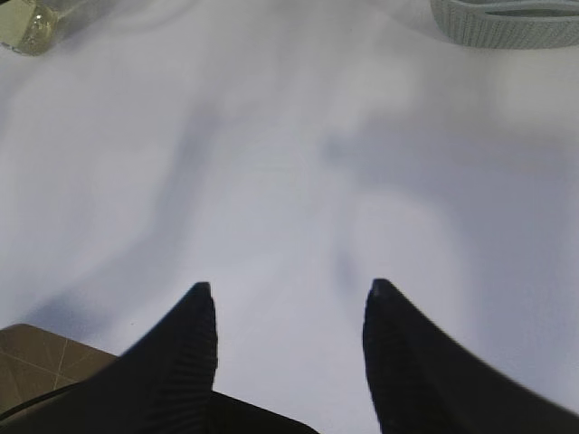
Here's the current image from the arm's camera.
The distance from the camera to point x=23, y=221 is 486 mm.
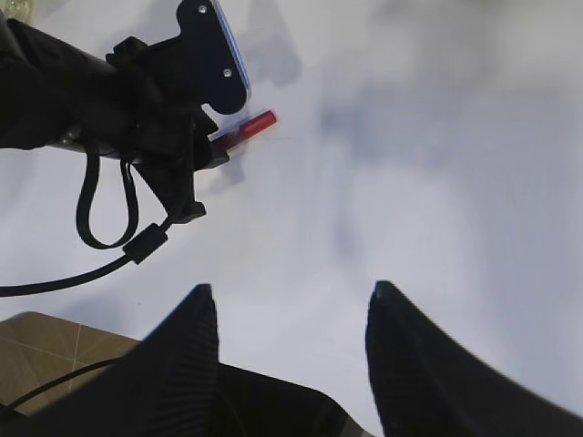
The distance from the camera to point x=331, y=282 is 387 mm.
